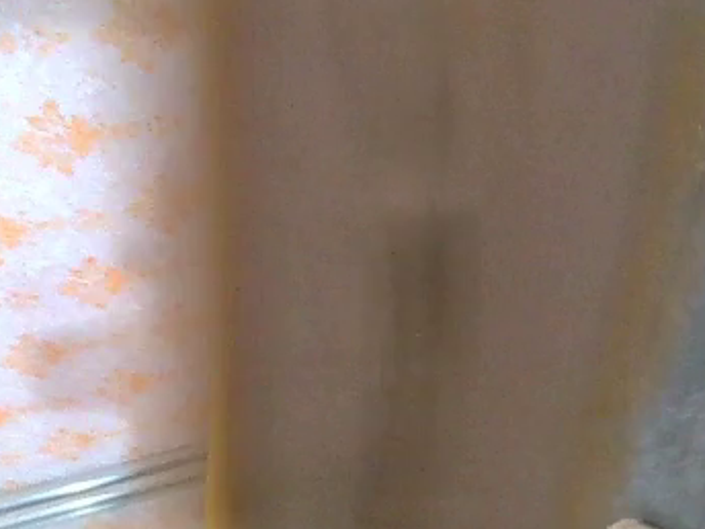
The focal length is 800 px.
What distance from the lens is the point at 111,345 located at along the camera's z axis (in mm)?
677

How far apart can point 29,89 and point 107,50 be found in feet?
0.172

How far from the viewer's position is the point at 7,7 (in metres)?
0.442

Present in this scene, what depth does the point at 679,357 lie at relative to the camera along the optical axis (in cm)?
41.1

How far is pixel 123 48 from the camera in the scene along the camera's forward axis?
18.95 inches

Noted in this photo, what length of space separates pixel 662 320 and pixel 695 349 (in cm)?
2.6

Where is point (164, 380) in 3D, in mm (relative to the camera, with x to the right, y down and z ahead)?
(-172, 107, 735)

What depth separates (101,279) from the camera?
0.616m

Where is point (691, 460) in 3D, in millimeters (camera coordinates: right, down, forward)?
(180, 104, 417)

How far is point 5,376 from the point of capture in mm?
661

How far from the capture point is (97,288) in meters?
0.622

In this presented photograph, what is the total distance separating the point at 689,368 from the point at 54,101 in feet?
1.299

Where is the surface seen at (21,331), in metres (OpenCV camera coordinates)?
(-0.260, 0.053, 0.629)

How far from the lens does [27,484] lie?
2.588ft

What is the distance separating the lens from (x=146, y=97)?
512mm
